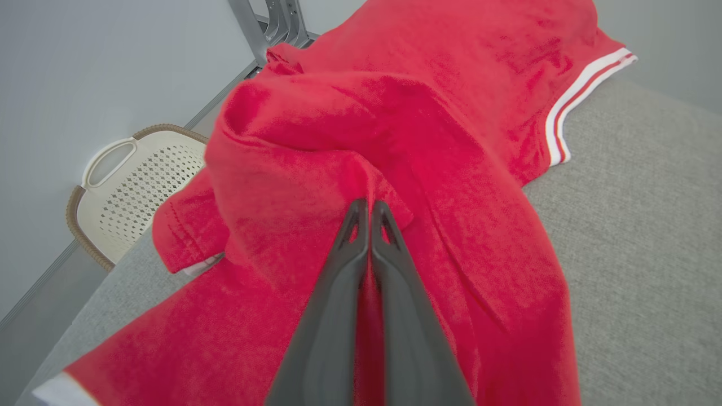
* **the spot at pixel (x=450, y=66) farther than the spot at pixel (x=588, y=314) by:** 2.8 centimetres
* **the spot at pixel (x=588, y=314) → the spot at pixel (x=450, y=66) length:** 13.6 centimetres
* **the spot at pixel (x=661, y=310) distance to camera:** 11.5 centimetres
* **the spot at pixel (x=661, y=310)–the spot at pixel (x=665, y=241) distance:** 3.6 centimetres
